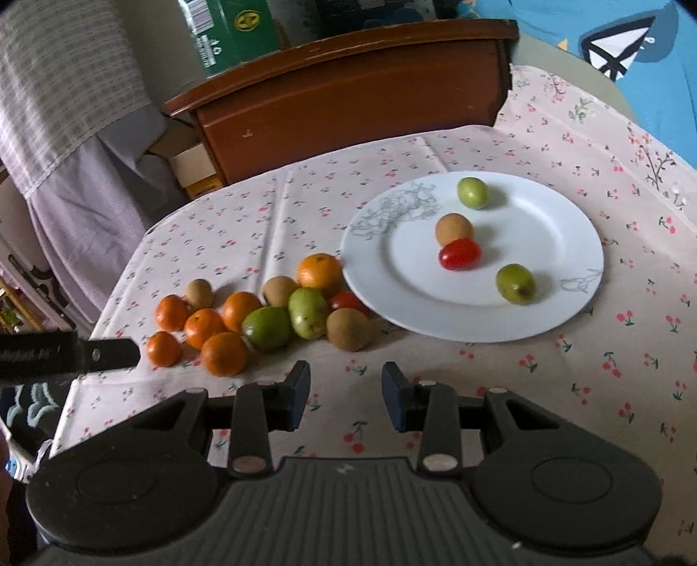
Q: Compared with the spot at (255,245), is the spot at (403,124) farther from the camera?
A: yep
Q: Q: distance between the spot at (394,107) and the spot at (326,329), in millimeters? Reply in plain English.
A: About 347 millimetres, straight-line.
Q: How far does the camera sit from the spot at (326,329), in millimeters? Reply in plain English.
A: 194 millimetres or so.
